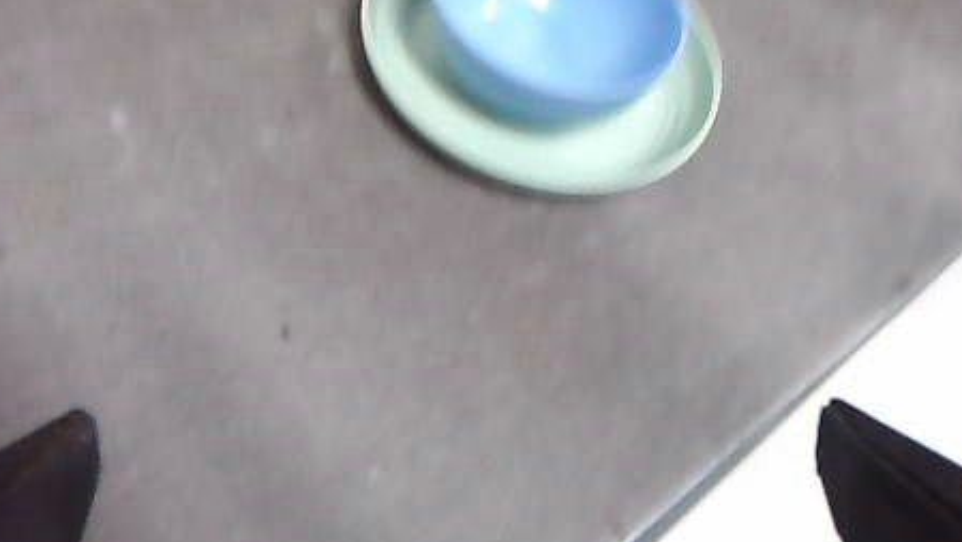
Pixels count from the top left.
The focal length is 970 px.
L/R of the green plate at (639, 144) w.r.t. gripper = right
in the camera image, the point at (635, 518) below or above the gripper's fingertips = below
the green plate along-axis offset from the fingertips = 394 mm
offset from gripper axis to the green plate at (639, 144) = right: 94 mm and down: 85 mm
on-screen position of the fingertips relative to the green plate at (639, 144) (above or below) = below
